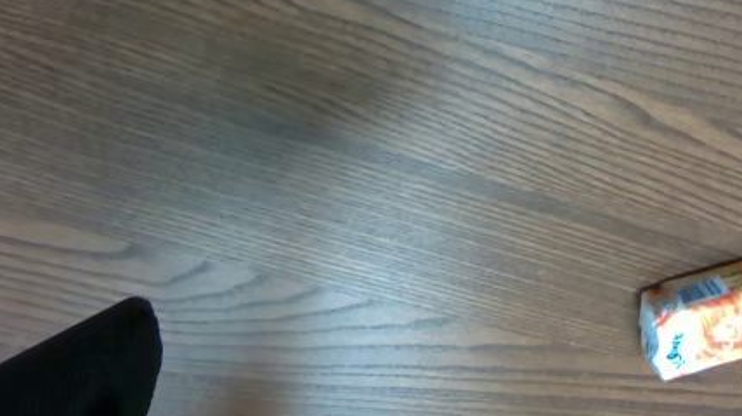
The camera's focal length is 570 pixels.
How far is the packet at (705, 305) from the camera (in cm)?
33.4
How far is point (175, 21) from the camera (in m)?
0.268
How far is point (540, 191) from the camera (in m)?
0.319
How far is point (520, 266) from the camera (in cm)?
33.3
